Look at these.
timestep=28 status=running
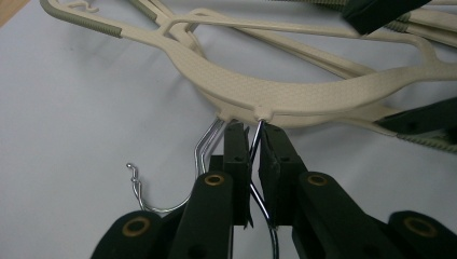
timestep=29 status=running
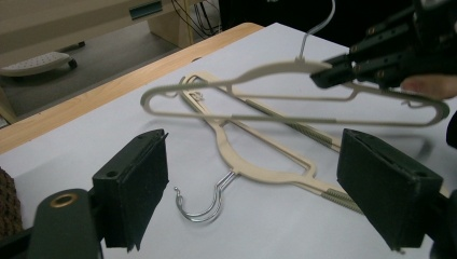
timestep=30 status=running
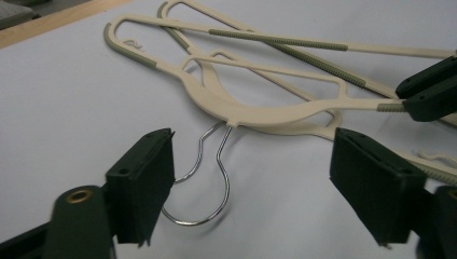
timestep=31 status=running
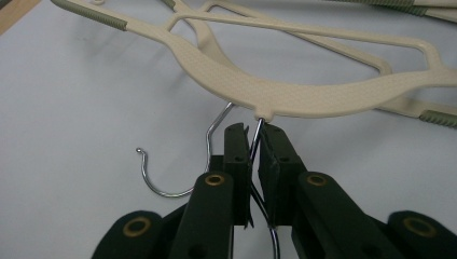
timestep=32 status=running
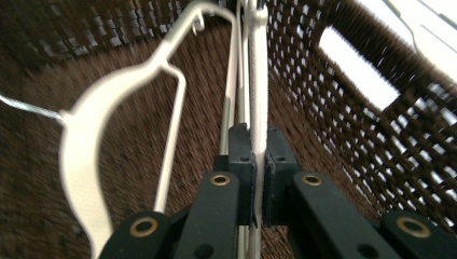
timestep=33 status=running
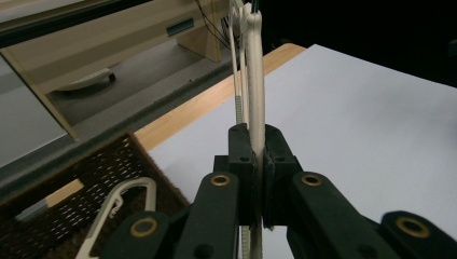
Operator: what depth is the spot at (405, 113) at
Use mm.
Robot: 489
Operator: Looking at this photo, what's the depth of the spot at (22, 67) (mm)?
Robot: 1086
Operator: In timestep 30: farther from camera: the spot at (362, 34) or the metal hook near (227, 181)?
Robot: spot at (362, 34)
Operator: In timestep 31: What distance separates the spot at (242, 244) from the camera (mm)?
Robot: 128
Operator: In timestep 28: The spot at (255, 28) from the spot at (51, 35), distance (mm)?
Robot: 201
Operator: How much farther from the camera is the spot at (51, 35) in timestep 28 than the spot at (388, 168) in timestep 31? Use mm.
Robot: 99
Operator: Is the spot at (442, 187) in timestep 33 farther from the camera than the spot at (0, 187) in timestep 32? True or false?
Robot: true
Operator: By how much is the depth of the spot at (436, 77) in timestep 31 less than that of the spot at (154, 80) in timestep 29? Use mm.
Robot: 353
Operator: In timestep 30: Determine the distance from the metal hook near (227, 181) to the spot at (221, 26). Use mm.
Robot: 215
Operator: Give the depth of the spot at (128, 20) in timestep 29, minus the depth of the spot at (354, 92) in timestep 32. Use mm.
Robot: 1153
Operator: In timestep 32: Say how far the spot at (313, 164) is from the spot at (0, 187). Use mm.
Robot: 241
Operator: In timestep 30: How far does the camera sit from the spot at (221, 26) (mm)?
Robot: 301
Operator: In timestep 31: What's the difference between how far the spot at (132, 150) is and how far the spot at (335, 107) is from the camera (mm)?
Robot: 76
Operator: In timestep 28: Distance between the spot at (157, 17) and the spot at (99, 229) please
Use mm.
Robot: 172
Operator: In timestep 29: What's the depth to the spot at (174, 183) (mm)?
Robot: 292
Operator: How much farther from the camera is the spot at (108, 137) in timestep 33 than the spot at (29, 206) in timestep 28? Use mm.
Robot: 1269
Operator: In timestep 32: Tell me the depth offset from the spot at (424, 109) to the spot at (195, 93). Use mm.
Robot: 103
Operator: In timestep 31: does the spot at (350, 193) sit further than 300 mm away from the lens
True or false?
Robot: false
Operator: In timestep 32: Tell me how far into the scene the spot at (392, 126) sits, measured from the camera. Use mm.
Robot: 173
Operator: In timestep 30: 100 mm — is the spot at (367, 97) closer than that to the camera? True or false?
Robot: false
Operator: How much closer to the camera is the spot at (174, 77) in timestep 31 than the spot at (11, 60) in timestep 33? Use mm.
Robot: 860
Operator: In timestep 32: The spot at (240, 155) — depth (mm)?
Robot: 83
